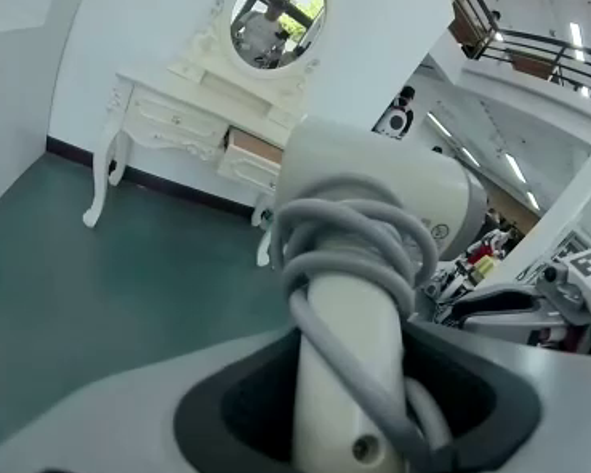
distance to the spot at pixel x=543, y=100 minus distance to the handle at x=346, y=396	1418 millimetres
true distance the spot at pixel x=316, y=302 to the handle at x=346, y=396	39 millimetres
camera-to-spot at pixel x=266, y=286 distance	1479 millimetres
depth at the spot at pixel x=144, y=236	1280 millimetres
the spot at pixel x=457, y=191 camera depth	109 millimetres
